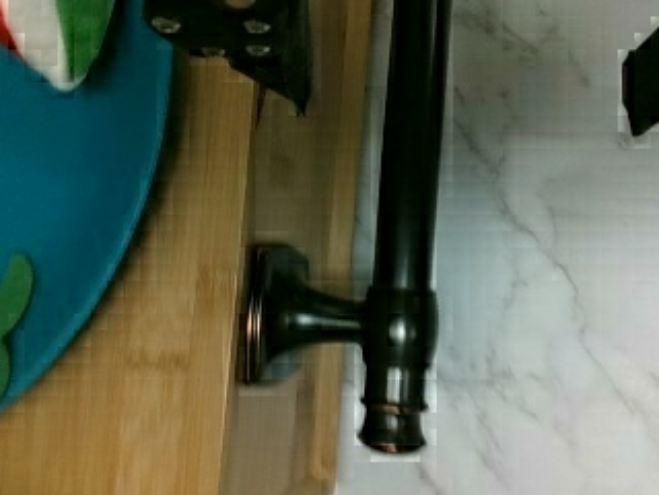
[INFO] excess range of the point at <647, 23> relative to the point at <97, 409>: 3 inches.
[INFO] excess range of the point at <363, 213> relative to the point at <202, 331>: 5 inches.
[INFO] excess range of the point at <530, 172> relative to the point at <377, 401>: 3 inches.
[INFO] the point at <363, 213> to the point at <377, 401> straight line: 5 inches.
